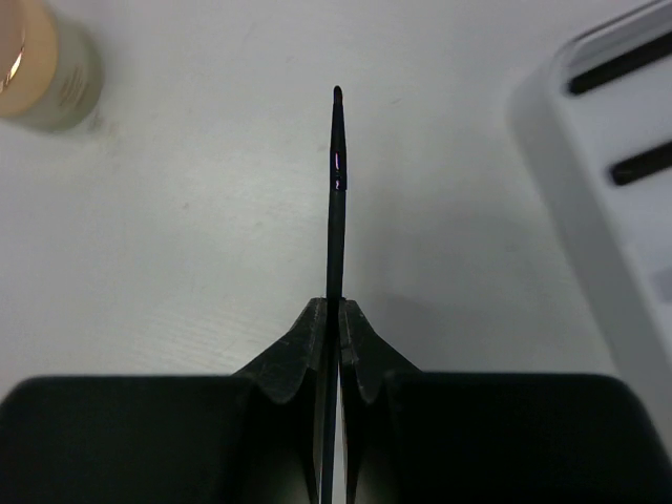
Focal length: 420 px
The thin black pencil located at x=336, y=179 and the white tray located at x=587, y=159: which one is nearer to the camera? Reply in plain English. In the comparison between the thin black pencil located at x=336, y=179 and the white tray located at x=587, y=159, the closer to the camera is the thin black pencil.
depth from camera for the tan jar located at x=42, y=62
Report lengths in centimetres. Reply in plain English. The distance between the lens and the tan jar located at x=42, y=62 is 15.1 centimetres.
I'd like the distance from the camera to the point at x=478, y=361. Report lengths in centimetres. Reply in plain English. The range from the camera to the point at x=478, y=361 is 18.1 centimetres.
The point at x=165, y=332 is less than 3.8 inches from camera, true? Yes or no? No
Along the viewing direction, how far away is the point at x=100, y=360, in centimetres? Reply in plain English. The distance between the lens and the point at x=100, y=360 is 18.9 centimetres.
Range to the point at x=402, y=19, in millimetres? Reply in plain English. From the viewpoint of this photo, the point at x=402, y=19 is 171 millimetres away.
